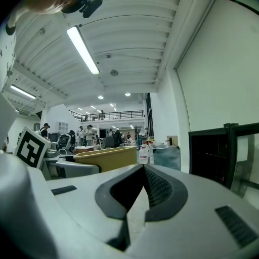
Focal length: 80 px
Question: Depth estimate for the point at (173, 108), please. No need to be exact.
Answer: 1.4m

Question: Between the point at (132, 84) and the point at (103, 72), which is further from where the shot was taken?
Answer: the point at (132, 84)

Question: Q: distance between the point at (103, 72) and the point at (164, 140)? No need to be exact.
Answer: 2.7m

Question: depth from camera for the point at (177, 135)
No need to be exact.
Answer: 1.3m

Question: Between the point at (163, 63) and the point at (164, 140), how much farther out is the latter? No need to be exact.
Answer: 0.8m

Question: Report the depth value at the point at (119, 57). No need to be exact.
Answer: 1.4m

